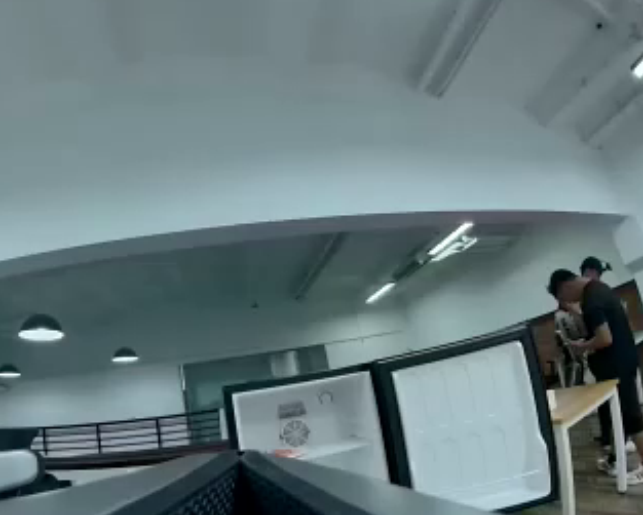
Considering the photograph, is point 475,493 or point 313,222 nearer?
point 475,493

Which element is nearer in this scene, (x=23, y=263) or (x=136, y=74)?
(x=23, y=263)

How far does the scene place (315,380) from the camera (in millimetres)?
773

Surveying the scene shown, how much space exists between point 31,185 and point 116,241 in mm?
812

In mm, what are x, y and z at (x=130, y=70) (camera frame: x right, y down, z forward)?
(-1402, -1553, 2028)

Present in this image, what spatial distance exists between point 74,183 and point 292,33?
6.400 feet

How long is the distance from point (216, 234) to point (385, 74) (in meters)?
2.207

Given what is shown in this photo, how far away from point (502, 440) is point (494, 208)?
2.166 meters

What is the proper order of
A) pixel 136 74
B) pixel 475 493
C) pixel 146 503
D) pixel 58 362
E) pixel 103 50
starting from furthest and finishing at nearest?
pixel 58 362 → pixel 136 74 → pixel 103 50 → pixel 475 493 → pixel 146 503

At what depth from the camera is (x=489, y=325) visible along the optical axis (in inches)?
197.89

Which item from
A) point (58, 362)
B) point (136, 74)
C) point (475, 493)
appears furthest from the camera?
point (58, 362)

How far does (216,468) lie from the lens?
8.0 cm

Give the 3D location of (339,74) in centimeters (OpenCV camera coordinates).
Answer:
(21.3, -159.4, 264.9)

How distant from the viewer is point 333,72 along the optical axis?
2.637 meters

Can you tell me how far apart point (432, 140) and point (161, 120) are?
2.111m

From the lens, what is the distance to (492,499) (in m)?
0.620

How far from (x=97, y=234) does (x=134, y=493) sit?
1904mm

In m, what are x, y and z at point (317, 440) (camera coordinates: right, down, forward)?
(0.008, 0.572, 0.889)

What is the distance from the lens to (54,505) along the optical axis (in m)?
0.040

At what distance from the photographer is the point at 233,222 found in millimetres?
1759

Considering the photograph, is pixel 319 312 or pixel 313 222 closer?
pixel 313 222

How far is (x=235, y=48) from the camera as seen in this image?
2224 millimetres

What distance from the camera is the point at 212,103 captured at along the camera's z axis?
6.983ft
